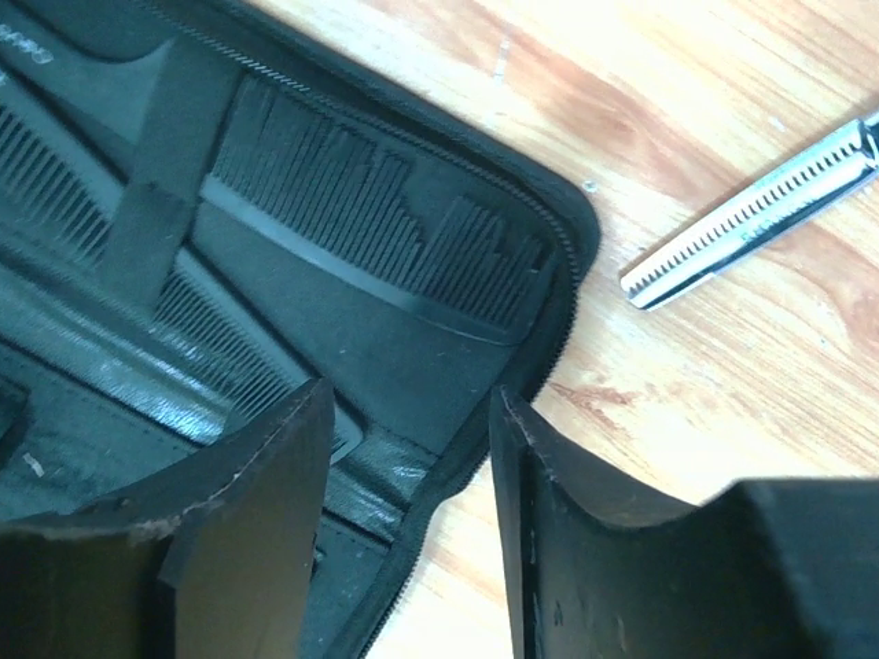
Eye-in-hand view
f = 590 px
1. Would a 1.7 centimetres advance of the TCP along its approach vector fall short of the black case seen at x=184, y=225? Return a boolean.
true
2. Which direction and how far sideways to align the fingertips with the thinning scissors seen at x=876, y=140? A rough figure will do. Say it as you would aloud.
right eleven centimetres
3. Gripper needs to go left or right to reach the black case seen at x=184, y=225?
left
4. How far forward, along the gripper's axis, is the thinning scissors from the tips of the jaws? A rough figure will do. Say it as you would aloud.
three centimetres
